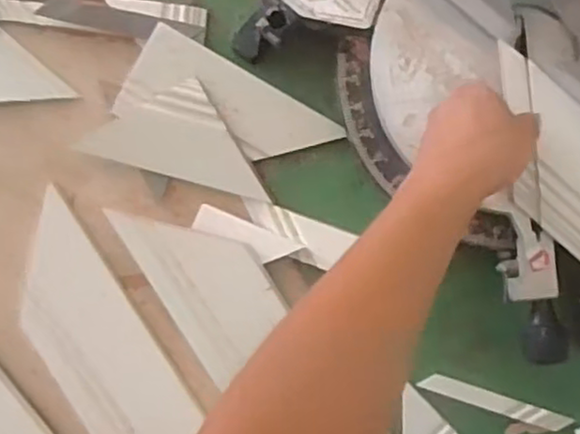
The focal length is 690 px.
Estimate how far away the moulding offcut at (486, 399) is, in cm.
65.0
